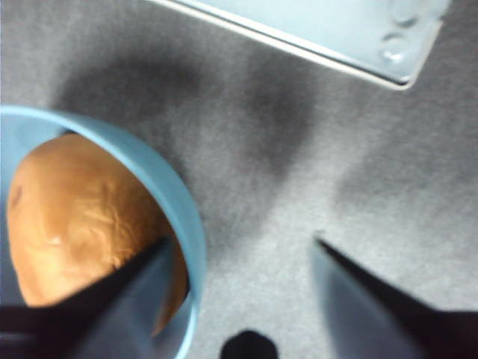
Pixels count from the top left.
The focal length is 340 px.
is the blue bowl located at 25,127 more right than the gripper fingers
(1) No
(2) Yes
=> (1)
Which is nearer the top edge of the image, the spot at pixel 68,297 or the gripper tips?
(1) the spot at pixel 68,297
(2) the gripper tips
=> (2)
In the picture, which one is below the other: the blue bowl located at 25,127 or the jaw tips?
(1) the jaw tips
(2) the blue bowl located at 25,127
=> (1)
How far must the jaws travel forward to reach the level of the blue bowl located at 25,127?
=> 0.014 m
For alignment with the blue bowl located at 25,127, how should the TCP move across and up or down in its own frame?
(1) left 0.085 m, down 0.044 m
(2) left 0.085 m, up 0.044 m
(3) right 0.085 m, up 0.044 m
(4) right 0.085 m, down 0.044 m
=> (2)
